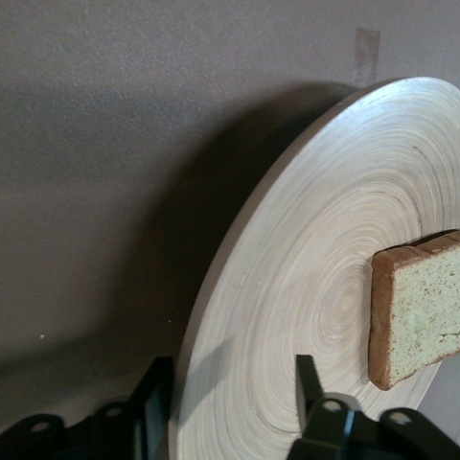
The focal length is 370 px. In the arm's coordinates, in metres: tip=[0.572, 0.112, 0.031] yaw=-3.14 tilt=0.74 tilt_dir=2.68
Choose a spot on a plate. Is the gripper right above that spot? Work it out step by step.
Plate: pixel (333, 230)
Going straight down, the gripper lands at: (224, 364)
Offset right in the picture ≈ 0.092 m
Offset up in the picture ≈ 0.037 m
Picture right, in the arm's axes = (cos(yaw), sin(yaw)) = (cos(-3.14), sin(-3.14)) = (-1.000, -0.002)
Picture up, in the arm's axes = (-sin(yaw), cos(yaw)) = (0.002, -1.000)
Move = offset right × picture right + offset up × picture up = 0.092 × (-1.000, -0.002) + 0.037 × (0.002, -1.000) = (-0.092, -0.037) m
New position = tip + move = (0.572, 0.112) + (-0.092, -0.037) = (0.480, 0.075) m
Length of the move = √((-0.092)² + (-0.037)²) = 0.099 m
Lined up (within 0.02 m)? 0.099 ≥ 0.02, so no
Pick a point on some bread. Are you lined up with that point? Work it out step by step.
Bread: pixel (443, 301)
Going straight down, the gripper lands at: (224, 364)
Offset right in the picture ≈ 0.196 m
Offset up in the picture ≈ -0.043 m (measured parallel to the ground, though from here the point appears above the landing spot)
Picture right, in the arm's axes = (cos(yaw), sin(yaw)) = (cos(-3.14), sin(-3.14)) = (-1.000, -0.002)
Picture up, in the arm's axes = (-sin(yaw), cos(yaw)) = (0.002, -1.000)
Move = offset right × picture right + offset up × picture up = 0.196 × (-1.000, -0.002) + (-0.043) × (0.002, -1.000) = (-0.196, 0.043) m
New position = tip + move = (0.572, 0.112) + (-0.196, 0.043) = (0.376, 0.155) m
Length of the move = √((-0.196)² + 0.043²) = 0.201 m
Lined up (within 0.02 m)? 0.201 ≥ 0.02, so no
